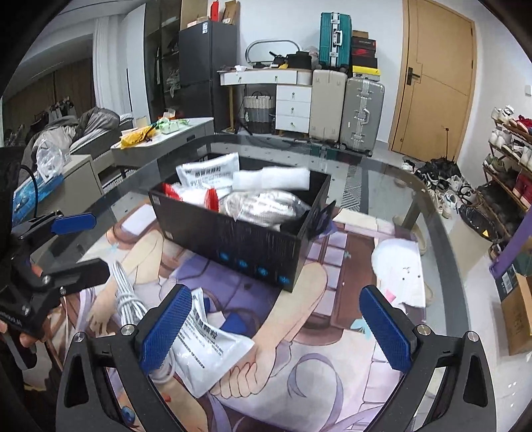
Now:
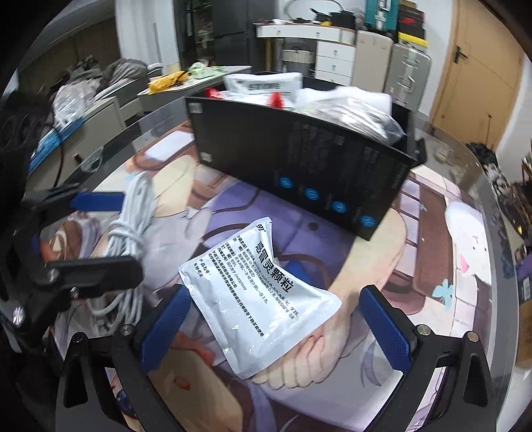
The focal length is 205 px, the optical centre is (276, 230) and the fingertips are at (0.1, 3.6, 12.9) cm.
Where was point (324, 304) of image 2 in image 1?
[239, 345]
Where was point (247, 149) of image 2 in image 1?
[195, 234]
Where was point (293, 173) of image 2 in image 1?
[228, 250]
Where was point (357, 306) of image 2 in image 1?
[280, 341]
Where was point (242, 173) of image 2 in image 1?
[195, 248]
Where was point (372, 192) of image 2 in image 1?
[280, 262]
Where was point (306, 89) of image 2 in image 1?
[240, 172]
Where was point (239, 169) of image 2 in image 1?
[193, 245]
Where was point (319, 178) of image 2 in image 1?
[245, 253]
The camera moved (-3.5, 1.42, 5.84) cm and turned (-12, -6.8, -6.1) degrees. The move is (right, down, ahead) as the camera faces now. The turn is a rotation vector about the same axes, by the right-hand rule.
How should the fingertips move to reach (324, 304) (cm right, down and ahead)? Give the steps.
Same point in image 1: (239, 345)
Lens distortion: too large to triangulate
Depth: about 10.3 cm
Right of the camera: about 2.6 cm
Down from the camera: about 4.0 cm
Offset = (right, down, depth) - fingertips = (2.6, 4.0, 10.3) - (0.1, 3.6, 12.9) = (2.5, 0.4, -2.6) cm
Would the fingertips close on that exact spot? maybe
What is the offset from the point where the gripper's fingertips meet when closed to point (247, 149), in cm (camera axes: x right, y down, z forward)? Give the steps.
Same point in image 1: (195, 234)
Lens distortion: too large to triangulate
Depth: about 14.4 cm
Right of the camera: about -2.2 cm
Down from the camera: about -6.0 cm
Offset = (right, down, depth) - fingertips = (-2.2, -6.0, 14.4) - (0.1, 3.6, 12.9) = (-2.3, -9.6, 1.5) cm
Would the fingertips close on that exact spot? no
